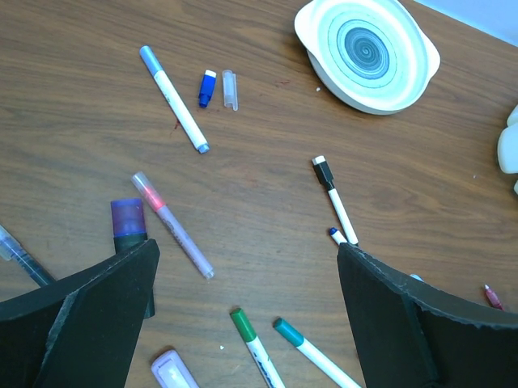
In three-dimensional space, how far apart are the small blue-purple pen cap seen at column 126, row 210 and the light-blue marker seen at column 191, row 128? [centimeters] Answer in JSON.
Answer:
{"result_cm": 10.3}
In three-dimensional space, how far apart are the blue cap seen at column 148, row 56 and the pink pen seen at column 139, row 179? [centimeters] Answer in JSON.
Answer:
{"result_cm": 12.9}
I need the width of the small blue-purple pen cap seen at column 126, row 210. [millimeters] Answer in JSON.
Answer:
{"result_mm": 25}
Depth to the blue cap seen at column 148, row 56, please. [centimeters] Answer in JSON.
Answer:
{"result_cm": 31.7}
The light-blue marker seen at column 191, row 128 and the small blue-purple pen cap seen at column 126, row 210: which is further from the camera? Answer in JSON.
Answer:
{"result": "light-blue marker"}
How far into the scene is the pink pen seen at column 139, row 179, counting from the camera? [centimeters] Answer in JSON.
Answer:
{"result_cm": 29.0}
